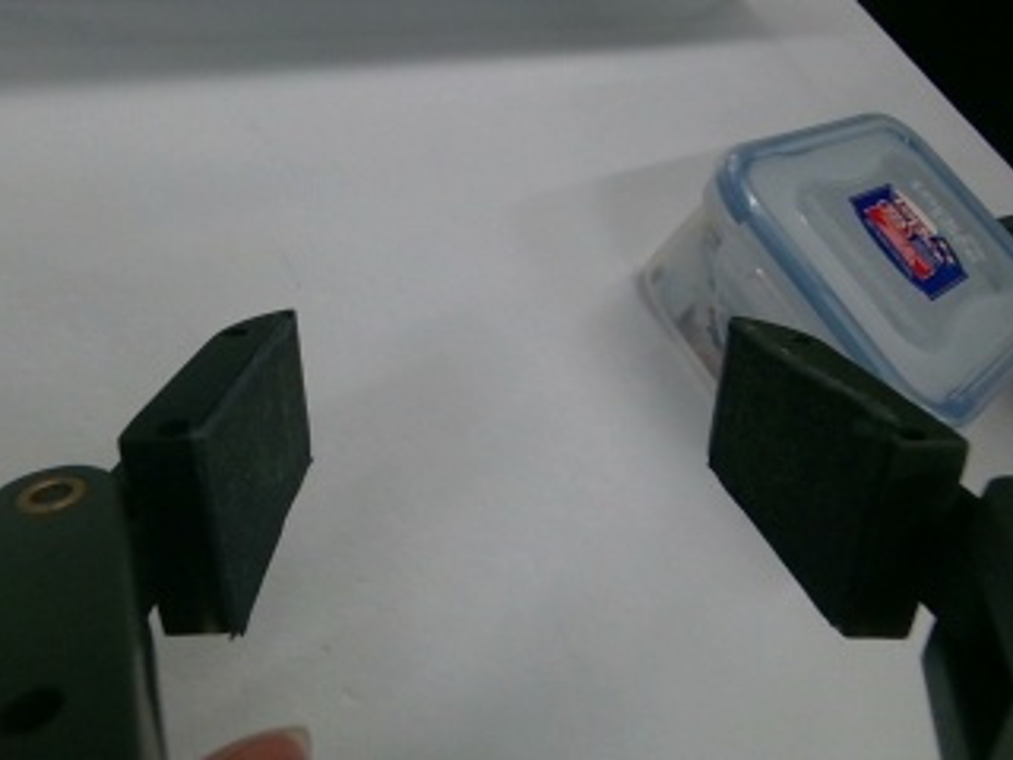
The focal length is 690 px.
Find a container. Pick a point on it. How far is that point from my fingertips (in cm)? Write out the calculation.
Where the fingertips would meet: pixel (495, 350), depth ≈ 10.8 cm
Container: pixel (875, 258), depth ≈ 17.8 cm
Forward = object depth − fingertip depth = 17.8 − 10.8 = 7.0 cm
Right of the fingertips ≈ 10.2 cm
Down from the fingertips ≈ -2.7 cm
Total distance = √(forward² + right² + down²) = √(7.0² + 10.2² + (-2.7)²) = 12.7 cm
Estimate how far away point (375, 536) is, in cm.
14.3
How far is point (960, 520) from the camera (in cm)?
7.2
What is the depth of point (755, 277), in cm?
17.3
